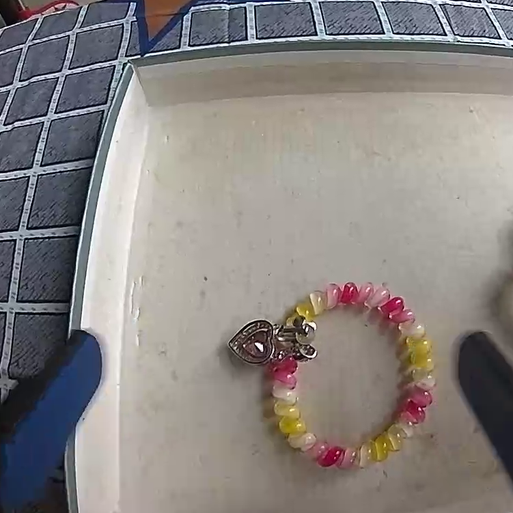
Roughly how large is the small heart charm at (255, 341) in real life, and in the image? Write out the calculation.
Actual span ≈ 1.7 cm
Edges: (241, 328), (272, 357)
Apparent span = √((272 - 241)² + (357 - 328)²) = 42 px
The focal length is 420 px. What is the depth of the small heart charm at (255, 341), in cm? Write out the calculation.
Distance = focal length · actual span / apparent span = 420 · 1.7 / 42 = 17.0 cm
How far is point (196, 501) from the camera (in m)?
0.14
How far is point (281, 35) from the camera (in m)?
0.25
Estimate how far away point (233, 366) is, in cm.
15.9
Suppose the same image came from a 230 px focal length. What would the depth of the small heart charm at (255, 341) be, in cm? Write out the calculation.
Distance = focal length · actual span / apparent span = 230 · 1.7 / 42 = 9.3 cm
